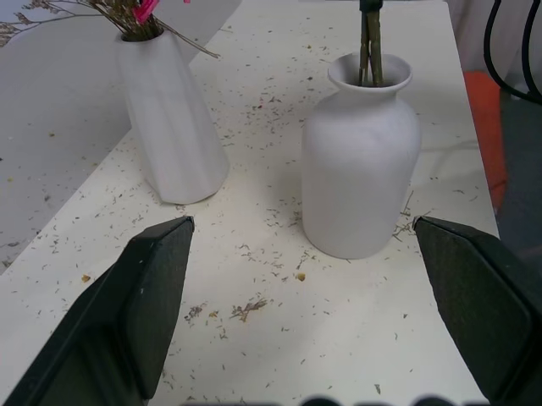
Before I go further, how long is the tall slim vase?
12.6 centimetres
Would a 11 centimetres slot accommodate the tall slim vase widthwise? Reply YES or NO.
YES
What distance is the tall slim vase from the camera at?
23.7 centimetres
